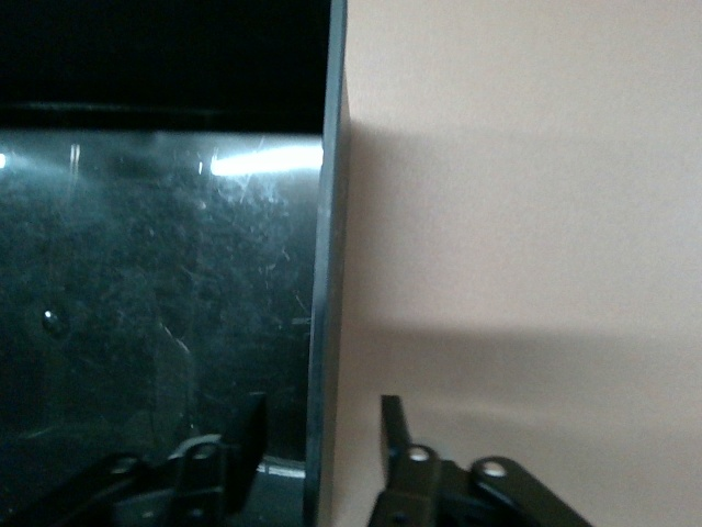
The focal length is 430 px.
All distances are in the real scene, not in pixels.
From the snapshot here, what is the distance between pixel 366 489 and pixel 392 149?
16.7cm

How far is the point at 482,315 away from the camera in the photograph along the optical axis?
20.1 cm

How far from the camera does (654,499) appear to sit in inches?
7.66

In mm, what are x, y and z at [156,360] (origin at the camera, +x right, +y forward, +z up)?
(-102, 218, -49)

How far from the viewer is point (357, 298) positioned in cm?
20.7

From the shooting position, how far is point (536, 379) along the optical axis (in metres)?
0.20

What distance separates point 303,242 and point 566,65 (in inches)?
5.83

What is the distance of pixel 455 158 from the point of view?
0.20m

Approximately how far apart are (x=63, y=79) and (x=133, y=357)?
13.7 centimetres

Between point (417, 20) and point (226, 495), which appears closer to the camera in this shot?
point (226, 495)

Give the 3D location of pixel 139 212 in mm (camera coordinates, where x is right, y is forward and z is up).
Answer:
(-110, 217, 27)

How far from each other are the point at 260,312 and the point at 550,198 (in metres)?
0.15

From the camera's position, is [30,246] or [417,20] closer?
[417,20]

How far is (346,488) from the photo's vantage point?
0.689 ft

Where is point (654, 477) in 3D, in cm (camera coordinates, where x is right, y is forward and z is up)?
(13.9, 19.4, -9.8)

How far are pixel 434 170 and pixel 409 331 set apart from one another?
78 mm

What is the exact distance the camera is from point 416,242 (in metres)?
0.20

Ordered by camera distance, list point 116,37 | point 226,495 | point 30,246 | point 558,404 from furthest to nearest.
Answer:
point 30,246, point 558,404, point 116,37, point 226,495

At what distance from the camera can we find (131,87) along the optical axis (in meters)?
0.20

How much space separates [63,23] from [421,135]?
0.15m

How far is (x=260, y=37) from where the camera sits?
14.3 centimetres

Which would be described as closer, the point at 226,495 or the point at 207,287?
the point at 226,495

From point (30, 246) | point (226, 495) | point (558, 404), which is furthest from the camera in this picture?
point (30, 246)
